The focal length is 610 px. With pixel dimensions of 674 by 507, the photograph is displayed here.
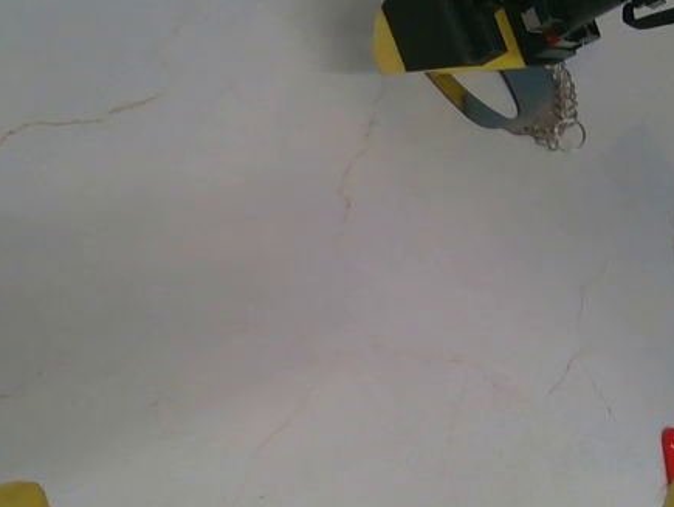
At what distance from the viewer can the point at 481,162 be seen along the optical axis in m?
0.39

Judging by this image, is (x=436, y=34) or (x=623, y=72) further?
(x=623, y=72)

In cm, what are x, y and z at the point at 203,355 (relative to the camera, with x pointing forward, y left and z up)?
(24.9, 5.5, -4.2)

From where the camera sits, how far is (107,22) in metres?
0.30

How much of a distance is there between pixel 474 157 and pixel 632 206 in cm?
14.4

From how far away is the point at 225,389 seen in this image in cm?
24.7

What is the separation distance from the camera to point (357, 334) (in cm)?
28.7

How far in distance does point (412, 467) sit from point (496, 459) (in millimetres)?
49

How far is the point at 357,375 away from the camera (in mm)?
277

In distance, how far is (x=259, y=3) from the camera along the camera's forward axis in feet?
1.18

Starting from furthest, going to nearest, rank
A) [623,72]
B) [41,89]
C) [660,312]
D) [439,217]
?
[623,72] > [660,312] > [439,217] > [41,89]

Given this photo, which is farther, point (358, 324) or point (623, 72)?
point (623, 72)

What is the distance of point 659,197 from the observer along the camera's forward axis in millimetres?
465

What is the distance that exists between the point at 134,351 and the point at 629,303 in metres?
0.31

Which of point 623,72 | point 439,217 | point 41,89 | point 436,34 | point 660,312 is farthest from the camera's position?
point 623,72

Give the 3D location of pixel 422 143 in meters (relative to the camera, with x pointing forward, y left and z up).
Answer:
(0.369, -0.051, 0.066)

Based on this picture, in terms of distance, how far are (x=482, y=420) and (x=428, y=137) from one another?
173mm

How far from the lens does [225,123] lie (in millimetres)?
309

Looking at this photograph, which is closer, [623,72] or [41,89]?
[41,89]

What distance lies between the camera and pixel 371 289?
30.3cm

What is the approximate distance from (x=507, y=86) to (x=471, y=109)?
0.176 feet

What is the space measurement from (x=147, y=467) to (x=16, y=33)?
0.660ft

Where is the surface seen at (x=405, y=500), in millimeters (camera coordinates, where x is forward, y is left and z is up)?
(259, -30, -107)
